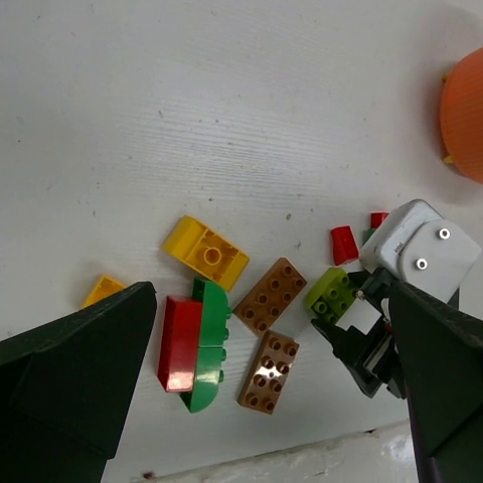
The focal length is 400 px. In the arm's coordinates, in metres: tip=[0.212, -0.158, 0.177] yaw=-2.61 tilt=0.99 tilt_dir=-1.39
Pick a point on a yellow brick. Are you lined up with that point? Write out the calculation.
Yellow brick: at (193, 244)
Where the gripper would land if lowered vertically: (174, 271)
Error right in the picture ≈ 0.011 m
Error up in the picture ≈ 0.021 m
Picture right, in the arm's axes = (cos(yaw), sin(yaw)) = (cos(-2.61), sin(-2.61)) = (-0.862, -0.507)
Picture up, in the arm's axes = (-sin(yaw), cos(yaw)) = (0.507, -0.862)
Move = error right × picture right + error up × picture up = 0.011 × (-0.862, -0.507) + 0.021 × (0.507, -0.862) = (0.001, -0.024) m
Target = tip + move = (0.212, -0.158) + (0.001, -0.024) = (0.213, -0.182) m
Distance to move = √(0.001² + (-0.024)²) = 0.024 m
Lined up (within 0.02 m)? 0.024 ≥ 0.02, so no
